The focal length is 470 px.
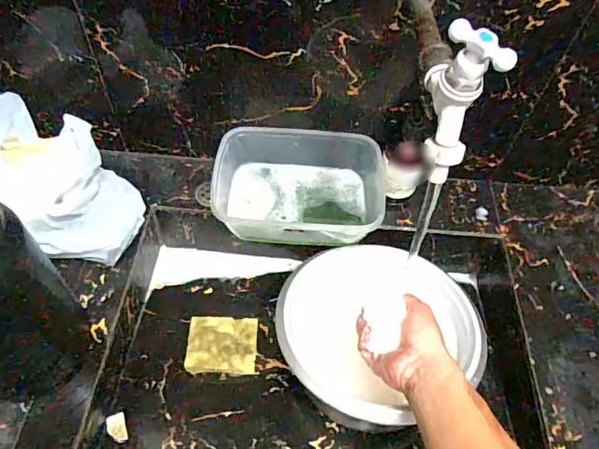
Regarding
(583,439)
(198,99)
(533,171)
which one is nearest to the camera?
(583,439)

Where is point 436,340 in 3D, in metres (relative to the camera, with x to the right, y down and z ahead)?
(0.144, 0.122, 0.491)

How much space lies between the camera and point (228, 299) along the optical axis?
0.745 m

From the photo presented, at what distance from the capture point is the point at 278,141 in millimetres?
702

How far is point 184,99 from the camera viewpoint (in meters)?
0.653

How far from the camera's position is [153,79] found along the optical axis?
0.632 meters

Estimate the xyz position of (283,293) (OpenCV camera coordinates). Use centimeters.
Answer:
(-2.1, 9.0, 61.2)

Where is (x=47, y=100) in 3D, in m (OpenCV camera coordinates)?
(-0.357, -0.176, 0.661)

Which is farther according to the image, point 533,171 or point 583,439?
point 533,171

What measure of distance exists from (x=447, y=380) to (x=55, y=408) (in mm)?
436

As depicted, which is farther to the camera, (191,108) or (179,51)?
(191,108)

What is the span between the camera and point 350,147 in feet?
2.272

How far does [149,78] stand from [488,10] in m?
0.430

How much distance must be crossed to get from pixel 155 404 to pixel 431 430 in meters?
0.377

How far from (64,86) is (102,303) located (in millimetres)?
304

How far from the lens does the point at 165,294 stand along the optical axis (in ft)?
2.424

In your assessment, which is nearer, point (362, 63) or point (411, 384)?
point (411, 384)

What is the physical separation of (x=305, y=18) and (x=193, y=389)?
1.649 feet

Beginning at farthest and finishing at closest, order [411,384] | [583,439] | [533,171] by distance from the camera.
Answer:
[533,171]
[583,439]
[411,384]

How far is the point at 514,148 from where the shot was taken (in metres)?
0.699

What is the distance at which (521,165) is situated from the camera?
71.5 cm

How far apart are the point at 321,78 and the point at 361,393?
394 mm

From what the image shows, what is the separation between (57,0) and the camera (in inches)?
21.34
